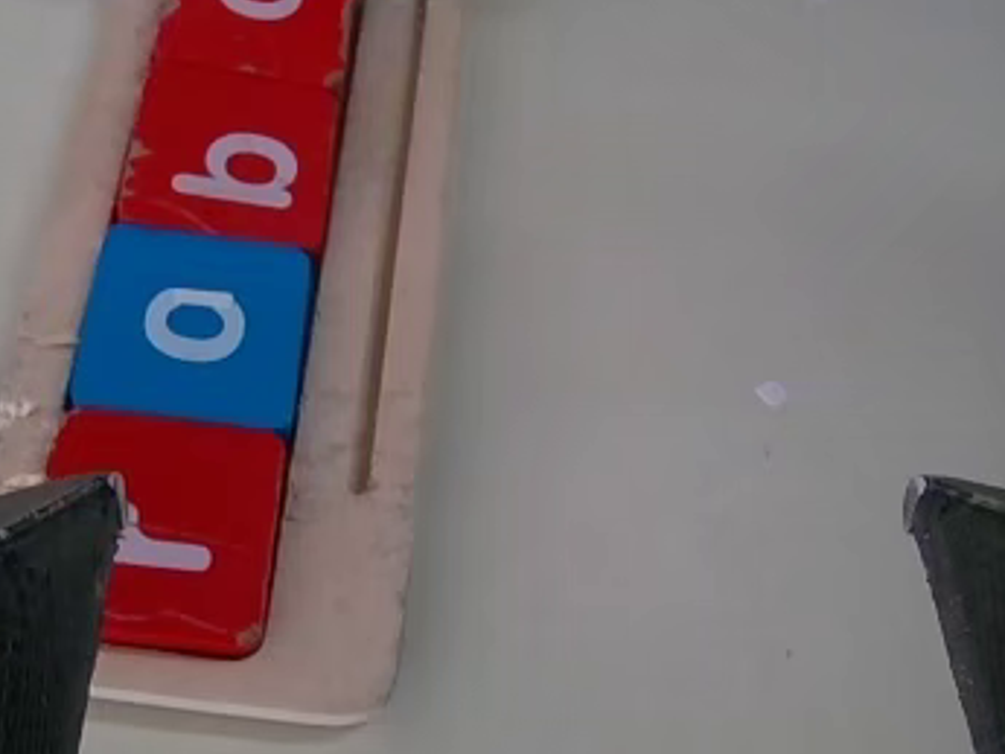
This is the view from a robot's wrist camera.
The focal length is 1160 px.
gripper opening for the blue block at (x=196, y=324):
0.030 m.
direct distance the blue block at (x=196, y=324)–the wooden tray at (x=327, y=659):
0.049 m.
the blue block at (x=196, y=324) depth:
0.158 m.
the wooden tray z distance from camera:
0.145 m.
